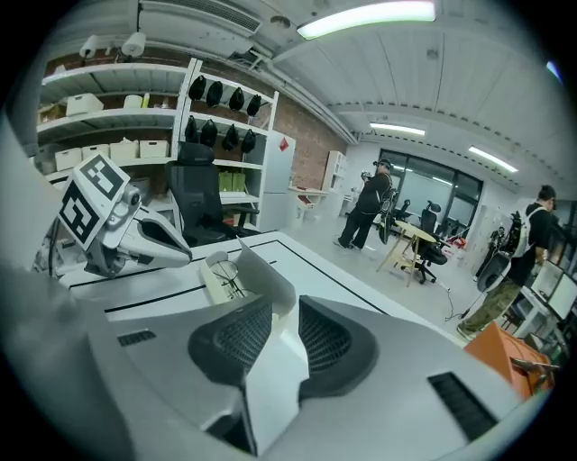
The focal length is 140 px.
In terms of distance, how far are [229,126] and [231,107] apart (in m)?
0.201

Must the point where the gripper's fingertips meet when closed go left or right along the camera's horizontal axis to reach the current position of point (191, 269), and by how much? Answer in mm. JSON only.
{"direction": "left", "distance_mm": 177}

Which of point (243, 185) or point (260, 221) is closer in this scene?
point (243, 185)

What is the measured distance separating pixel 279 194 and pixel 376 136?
422.2cm

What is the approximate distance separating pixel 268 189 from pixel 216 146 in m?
0.975

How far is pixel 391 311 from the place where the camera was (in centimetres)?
20.1

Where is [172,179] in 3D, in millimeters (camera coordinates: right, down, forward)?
(-727, -310, 675)

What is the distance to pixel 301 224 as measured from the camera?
291.6 cm

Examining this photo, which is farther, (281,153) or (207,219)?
(281,153)

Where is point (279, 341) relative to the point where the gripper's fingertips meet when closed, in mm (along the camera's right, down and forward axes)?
(-5, 91, 37)

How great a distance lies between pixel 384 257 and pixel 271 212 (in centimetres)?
217.4

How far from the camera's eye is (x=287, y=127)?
2329 millimetres

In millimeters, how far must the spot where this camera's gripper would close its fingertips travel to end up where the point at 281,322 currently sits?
101

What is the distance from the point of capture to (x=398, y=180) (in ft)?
11.662

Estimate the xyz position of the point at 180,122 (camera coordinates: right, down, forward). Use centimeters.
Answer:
(-94.8, -93.6, 82.3)

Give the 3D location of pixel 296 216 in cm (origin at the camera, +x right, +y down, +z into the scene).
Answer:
(15.3, -24.4, 267.9)

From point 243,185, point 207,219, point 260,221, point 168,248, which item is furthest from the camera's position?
point 260,221

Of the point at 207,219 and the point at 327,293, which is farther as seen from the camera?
the point at 207,219

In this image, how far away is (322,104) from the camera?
2172 mm

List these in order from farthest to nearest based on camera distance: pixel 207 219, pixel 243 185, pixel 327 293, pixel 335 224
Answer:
pixel 335 224 > pixel 243 185 > pixel 207 219 > pixel 327 293

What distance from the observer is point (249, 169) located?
1838mm

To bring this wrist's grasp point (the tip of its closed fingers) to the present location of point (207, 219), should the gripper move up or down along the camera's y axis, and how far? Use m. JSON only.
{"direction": "up", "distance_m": 0.129}

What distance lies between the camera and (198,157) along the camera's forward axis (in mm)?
849

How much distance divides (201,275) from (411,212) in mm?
5175

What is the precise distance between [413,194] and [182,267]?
528.9 cm

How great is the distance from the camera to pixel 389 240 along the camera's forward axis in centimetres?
301.9

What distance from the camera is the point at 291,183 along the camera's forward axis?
2855 mm
